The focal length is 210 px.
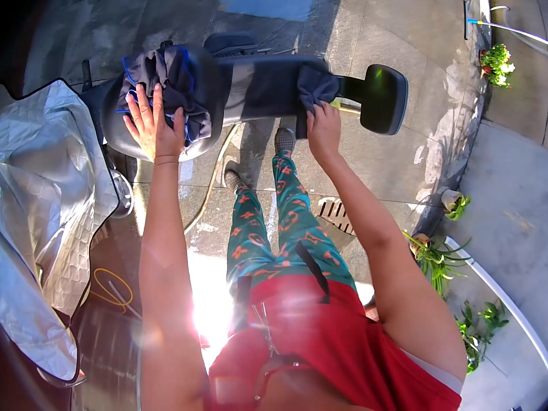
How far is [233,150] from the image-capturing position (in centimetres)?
109.9

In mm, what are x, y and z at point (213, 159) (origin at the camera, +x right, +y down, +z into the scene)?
(-333, -245, 1098)

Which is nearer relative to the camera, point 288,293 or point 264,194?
point 288,293

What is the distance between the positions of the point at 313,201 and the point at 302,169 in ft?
0.79

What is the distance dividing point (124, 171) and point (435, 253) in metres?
2.67

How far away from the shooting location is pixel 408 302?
0.20 meters

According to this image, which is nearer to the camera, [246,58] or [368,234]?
[368,234]

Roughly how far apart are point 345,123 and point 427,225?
156.7cm

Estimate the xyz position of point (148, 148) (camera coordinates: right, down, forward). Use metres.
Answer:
(-0.251, -0.106, 0.352)

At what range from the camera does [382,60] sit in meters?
0.92

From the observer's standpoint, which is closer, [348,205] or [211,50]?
[348,205]

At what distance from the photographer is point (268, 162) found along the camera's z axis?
118.0 cm

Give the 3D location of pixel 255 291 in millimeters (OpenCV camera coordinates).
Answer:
(-39, 174, 400)

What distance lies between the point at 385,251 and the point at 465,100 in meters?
1.92

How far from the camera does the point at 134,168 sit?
1022mm

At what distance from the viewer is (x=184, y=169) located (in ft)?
3.61

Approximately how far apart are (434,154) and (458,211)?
663mm

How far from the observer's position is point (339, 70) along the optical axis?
0.96 metres

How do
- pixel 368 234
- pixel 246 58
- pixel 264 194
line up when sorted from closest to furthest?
pixel 368 234, pixel 246 58, pixel 264 194

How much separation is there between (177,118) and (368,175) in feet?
4.41

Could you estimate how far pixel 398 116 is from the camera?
35.2 cm

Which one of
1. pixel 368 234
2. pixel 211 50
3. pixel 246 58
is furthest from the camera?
pixel 211 50

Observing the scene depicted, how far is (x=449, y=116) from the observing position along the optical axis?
118.6 cm
